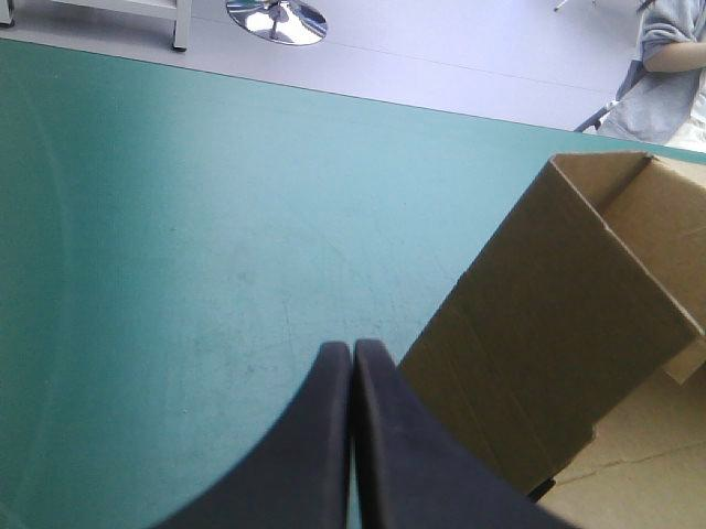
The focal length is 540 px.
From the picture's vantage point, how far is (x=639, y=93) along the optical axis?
1.507m

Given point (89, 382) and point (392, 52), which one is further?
point (392, 52)

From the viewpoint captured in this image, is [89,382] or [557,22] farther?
[557,22]

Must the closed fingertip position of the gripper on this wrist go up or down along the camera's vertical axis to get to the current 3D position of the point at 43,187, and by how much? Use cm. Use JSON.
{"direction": "up", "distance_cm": 7.3}

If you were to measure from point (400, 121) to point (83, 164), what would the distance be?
0.364m

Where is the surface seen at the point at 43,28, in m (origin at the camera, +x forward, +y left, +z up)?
(1.729, 0.956, 0.658)

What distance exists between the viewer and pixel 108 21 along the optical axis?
1849 millimetres

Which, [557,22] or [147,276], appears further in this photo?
[557,22]

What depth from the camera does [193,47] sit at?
73.60 inches

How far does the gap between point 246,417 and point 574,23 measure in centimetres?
324.3

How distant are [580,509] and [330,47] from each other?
199.0 cm

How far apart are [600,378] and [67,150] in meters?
0.471

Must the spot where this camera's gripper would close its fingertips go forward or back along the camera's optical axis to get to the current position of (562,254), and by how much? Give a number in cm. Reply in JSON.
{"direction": "forward", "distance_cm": 9.1}

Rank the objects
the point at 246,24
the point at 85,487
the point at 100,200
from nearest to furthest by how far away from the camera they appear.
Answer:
the point at 85,487
the point at 100,200
the point at 246,24

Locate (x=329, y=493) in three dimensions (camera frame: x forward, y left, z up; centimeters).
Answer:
(6.5, 0.2, -3.0)

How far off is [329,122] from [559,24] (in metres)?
2.786

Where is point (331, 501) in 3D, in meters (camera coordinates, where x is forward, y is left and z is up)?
(0.063, 0.002, -0.030)

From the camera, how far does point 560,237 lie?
0.211 m

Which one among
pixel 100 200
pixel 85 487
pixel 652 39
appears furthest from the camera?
pixel 652 39

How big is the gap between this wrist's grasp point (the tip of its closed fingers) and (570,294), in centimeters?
12.2

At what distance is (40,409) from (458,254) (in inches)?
14.69

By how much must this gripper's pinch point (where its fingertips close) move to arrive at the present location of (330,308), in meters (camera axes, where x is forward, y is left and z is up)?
(0.336, 0.017, -0.028)

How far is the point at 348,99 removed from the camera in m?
0.679

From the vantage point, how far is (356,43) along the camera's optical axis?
86.91 inches

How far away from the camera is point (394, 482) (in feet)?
0.221

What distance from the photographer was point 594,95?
2.465 metres

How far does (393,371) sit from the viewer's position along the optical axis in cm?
9.8
